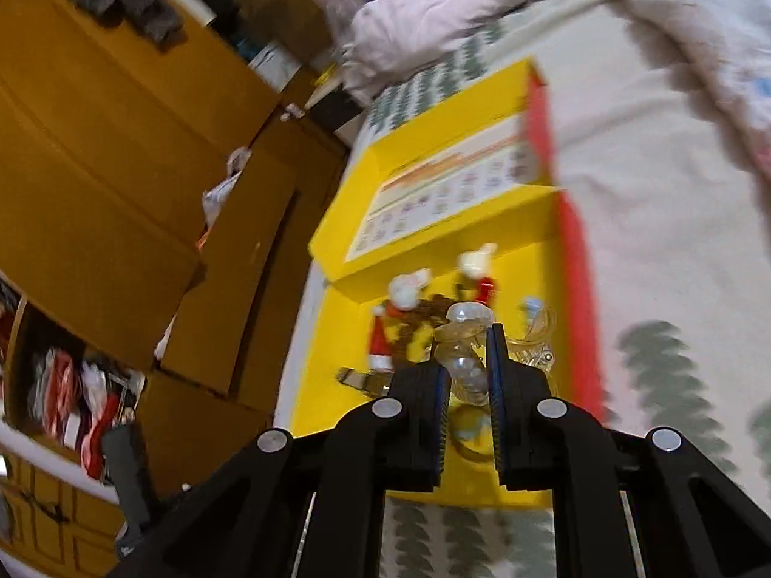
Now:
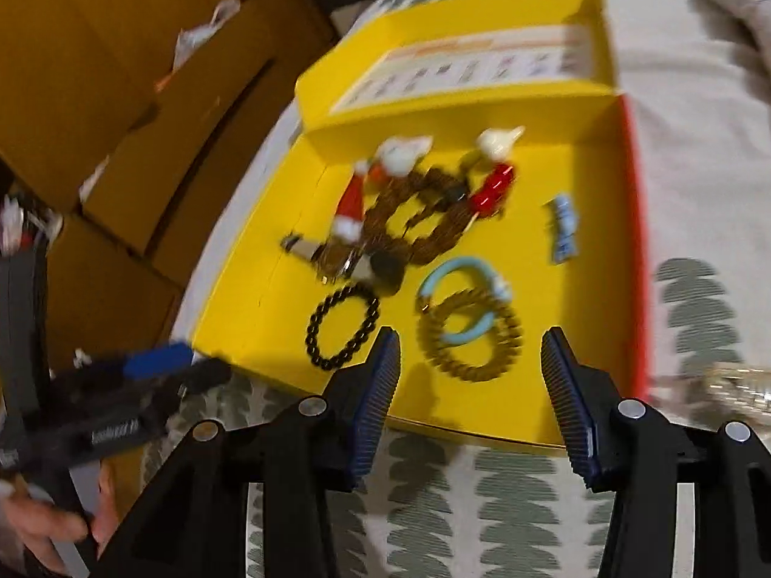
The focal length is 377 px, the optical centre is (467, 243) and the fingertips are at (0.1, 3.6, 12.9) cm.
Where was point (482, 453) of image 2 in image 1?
[508, 530]
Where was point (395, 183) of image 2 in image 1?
[408, 315]
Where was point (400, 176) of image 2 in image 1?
[410, 309]
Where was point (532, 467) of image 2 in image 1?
[544, 538]
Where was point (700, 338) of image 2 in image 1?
[667, 394]
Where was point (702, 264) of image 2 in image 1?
[659, 322]
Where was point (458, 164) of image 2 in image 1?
[452, 284]
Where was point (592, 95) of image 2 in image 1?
[535, 199]
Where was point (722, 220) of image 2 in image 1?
[681, 269]
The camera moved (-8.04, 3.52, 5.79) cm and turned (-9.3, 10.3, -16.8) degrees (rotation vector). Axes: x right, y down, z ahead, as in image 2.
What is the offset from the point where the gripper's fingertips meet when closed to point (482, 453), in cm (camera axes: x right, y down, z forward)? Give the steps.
In image 1: (508, 530)
Lens distortion: too large to triangulate
Depth ≈ 19.8 cm
Right of the camera ≈ 0.9 cm
Down from the camera ≈ 12.4 cm
From the fingertips = (right, down, depth) − fingertips = (0.9, 12.4, 19.8) − (0.1, 3.6, 12.9) = (0.8, 8.8, 6.9) cm
Between the fingers? no
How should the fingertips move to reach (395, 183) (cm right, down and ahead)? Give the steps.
In image 1: (408, 315)
Lens distortion: small
Corrected for the turn = (408, 315) rotated by (9.3, -10.3, 16.8) degrees = (328, 225)
Parallax in x = 328 − 395 = -67 px
Pixels from centre = 328 − 467 = -139 px
Depth = (focal length × move right − pixels from centre × move ahead) ÷ parallax = (377 × (-8.04) − (-139) × 5.79) ÷ (-67) = (-3031.08 − (-804.81)) ÷ (-67) = -2226.27 ÷ (-67) = 33.2 cm
Right of the camera ≈ -6.4 cm
Down from the camera ≈ -5.4 cm
From the fingertips = (right, down, depth) − fingertips = (-6.4, -5.4, 33.2) − (0.1, 3.6, 12.9) = (-6.5, -9.0, 20.3) cm
Between the fingers? no
